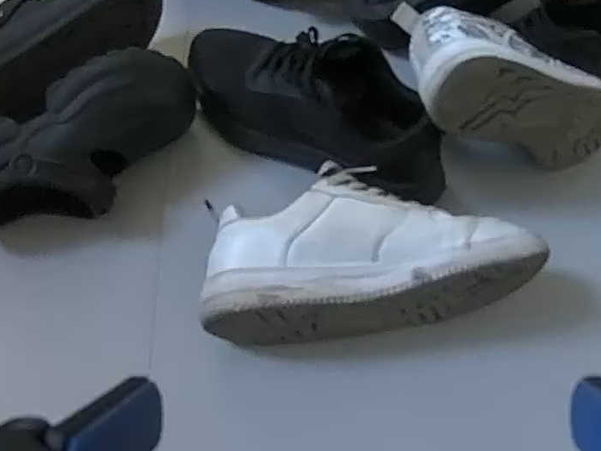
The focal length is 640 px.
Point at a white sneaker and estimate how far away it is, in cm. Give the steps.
Location: (353, 260)
Edge pixels: (208, 265), (521, 229)
Size in pixels = √((521 - 208)² + (265 - 229)²) = 315 px
Physical size ≈ 25.6 cm
Distance = focal length × physical size / size in pixels = 640 × 25.6 / 315 = 52.0 cm
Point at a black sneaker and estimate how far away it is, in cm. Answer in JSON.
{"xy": [310, 100], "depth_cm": 54.9}
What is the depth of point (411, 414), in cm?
53.9
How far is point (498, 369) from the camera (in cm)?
57.1
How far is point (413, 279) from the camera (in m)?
0.488
